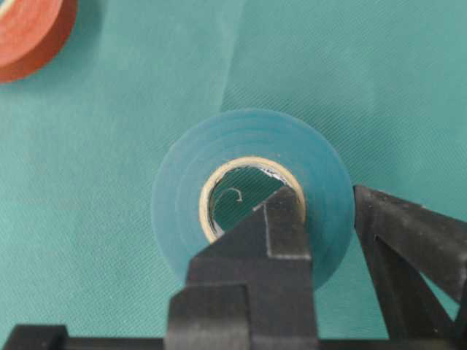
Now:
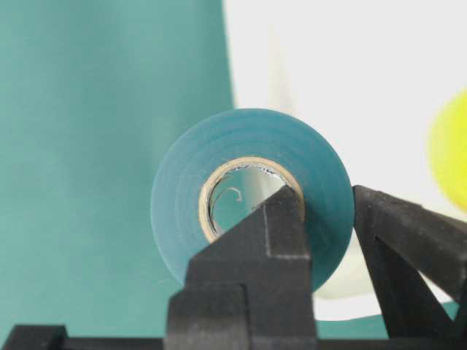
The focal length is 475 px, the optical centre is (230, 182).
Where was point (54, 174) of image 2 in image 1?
[347, 80]
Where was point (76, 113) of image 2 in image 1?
[388, 23]
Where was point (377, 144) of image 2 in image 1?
out of view
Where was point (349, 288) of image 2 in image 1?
out of view
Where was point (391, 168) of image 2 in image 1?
out of view
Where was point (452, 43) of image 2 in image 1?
out of view
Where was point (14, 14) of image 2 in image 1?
out of view
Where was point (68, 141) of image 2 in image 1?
[370, 50]
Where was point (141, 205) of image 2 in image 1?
[428, 144]
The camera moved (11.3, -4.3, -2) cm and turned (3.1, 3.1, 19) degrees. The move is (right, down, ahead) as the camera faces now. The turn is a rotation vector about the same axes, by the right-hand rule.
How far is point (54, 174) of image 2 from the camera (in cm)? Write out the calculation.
In image 1: (347, 80)
Lens distortion: small
Without the rotation = (347, 80) rotated by (-3.1, -3.1, -19) degrees = (285, 79)
Parallax in x = 285 − 54 = 231 px
Pixels from centre = 285 − 230 = 55 px
Depth = (focal length × move right − pixels from centre × move ahead) ÷ parallax = (475 × 11.3 − 55 × (-2)) ÷ 231 = (5367.5 − (-110)) ÷ 231 = 5477.5 ÷ 231 = 23.7 cm
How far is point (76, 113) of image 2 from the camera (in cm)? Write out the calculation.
In image 1: (388, 23)
Lens distortion: small
Without the rotation = (388, 23) rotated by (-3.1, -3.1, -19) degrees = (304, 16)
Parallax in x = 304 − 76 = 228 px
Pixels from centre = 304 − 230 = 74 px
Depth = (focal length × move right − pixels from centre × move ahead) ÷ parallax = (475 × 11.3 − 74 × (-2)) ÷ 228 = (5367.5 − (-148)) ÷ 228 = 5515.5 ÷ 228 = 24.2 cm
